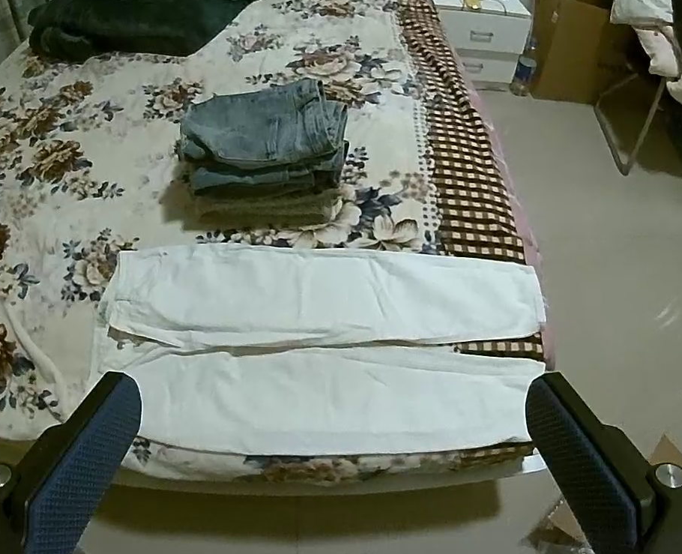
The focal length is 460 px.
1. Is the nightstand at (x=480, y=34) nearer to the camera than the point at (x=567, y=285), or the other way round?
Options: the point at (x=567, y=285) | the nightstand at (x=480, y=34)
the point at (x=567, y=285)
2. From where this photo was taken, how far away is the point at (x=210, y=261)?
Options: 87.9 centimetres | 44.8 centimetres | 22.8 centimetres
87.9 centimetres
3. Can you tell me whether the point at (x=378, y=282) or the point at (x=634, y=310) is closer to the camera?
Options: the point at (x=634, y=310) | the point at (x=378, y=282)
the point at (x=378, y=282)
